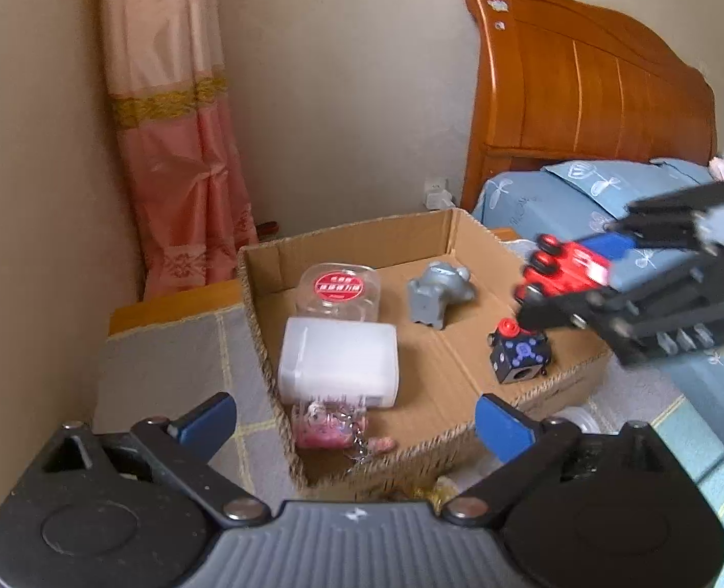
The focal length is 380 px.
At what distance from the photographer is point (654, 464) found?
0.214 feet

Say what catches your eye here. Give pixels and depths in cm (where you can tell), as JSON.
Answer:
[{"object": "red label", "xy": [337, 288], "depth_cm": 32.9}, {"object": "pink curtain", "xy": [182, 168], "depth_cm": 61.5}, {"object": "red knob", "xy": [508, 327]}, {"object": "wall socket", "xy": [435, 194], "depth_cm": 120.4}, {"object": "pink keychain pouch", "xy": [322, 426], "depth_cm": 23.8}, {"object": "white plastic container", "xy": [337, 362], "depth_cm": 25.8}]

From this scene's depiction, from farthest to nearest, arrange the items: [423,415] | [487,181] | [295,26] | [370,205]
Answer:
1. [370,205]
2. [487,181]
3. [295,26]
4. [423,415]

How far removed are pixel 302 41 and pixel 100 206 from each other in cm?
64.6

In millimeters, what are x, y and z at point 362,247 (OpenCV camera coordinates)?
(1, -49, 401)

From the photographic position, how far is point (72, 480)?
0.177 ft

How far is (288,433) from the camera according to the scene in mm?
194

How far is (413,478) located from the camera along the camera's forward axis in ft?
0.69

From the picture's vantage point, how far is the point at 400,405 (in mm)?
281

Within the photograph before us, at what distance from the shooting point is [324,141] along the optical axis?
99.7cm

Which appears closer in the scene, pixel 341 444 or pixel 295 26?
pixel 341 444

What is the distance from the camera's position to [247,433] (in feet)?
0.89

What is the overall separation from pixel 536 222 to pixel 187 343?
802 mm

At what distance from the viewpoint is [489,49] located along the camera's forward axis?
82.1 centimetres

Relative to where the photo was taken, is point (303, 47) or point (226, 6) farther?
point (303, 47)

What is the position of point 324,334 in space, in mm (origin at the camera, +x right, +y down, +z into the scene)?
(-27, 29, 273)

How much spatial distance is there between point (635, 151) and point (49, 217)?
1.70 meters

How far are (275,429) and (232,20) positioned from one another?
3.012 ft
